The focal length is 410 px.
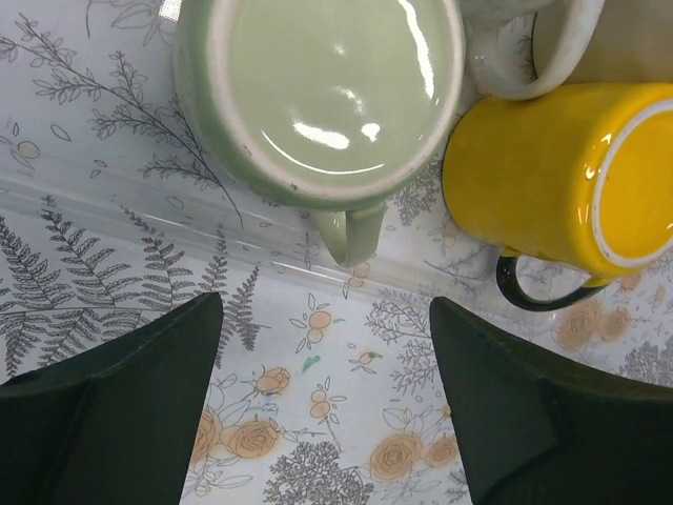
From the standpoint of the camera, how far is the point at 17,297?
17.8 cm

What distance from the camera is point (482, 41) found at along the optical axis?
0.20 m

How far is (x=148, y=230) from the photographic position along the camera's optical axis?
0.618ft

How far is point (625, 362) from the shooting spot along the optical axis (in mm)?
349

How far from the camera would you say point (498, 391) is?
93 mm

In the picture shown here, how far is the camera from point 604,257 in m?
0.17

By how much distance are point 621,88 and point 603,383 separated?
0.14m

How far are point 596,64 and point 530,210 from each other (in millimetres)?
75

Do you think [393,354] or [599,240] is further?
[393,354]

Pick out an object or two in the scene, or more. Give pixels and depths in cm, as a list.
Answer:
- green mug (315, 95): 10.8 cm
- yellow mug (557, 179): 16.4 cm

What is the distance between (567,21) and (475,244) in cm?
13.1

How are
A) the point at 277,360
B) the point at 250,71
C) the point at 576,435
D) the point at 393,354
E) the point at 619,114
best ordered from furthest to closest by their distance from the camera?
the point at 393,354
the point at 277,360
the point at 619,114
the point at 250,71
the point at 576,435

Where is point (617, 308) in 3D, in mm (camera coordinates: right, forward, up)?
(230, 324, -42)

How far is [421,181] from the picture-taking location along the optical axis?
22.9 centimetres

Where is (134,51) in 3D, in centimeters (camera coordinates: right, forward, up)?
(-7.9, 16.6, 8.3)

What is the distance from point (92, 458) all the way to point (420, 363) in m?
0.23

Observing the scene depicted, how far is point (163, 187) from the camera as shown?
7.29 inches

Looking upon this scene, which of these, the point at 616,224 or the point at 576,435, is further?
the point at 616,224
